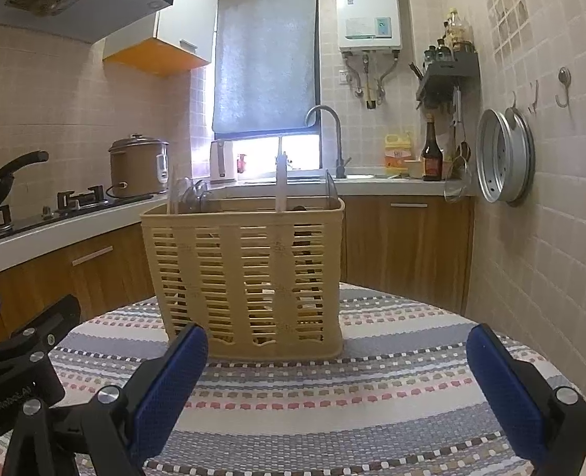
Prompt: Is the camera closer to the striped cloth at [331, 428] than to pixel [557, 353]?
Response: yes

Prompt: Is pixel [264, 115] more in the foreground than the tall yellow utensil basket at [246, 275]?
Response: no

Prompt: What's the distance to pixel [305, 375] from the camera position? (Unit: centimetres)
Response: 27.3

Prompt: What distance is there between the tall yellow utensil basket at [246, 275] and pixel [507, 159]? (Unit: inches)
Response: 26.3

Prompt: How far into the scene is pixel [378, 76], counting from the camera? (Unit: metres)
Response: 1.572

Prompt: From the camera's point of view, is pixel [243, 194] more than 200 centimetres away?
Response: no

